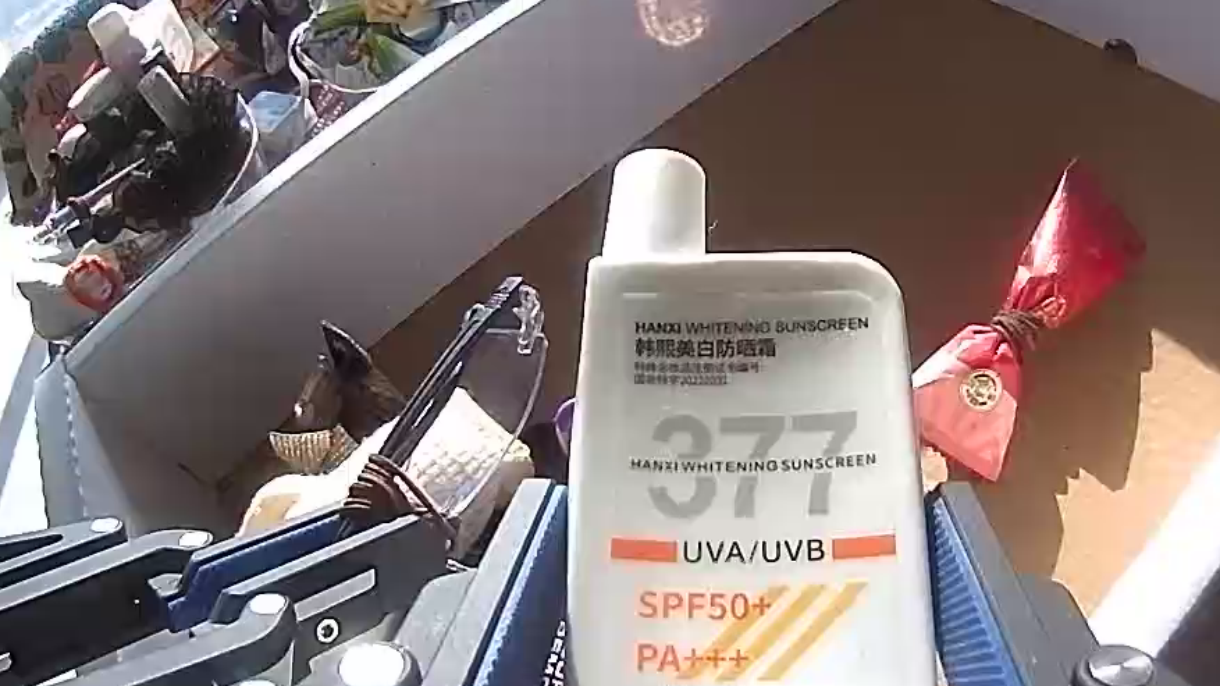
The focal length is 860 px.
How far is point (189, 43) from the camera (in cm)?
77.2
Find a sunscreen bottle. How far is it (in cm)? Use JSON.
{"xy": [750, 579], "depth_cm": 10.2}
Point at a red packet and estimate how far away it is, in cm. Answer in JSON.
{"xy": [1082, 246], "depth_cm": 27.5}
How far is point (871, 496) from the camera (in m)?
0.106
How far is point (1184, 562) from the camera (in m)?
0.138
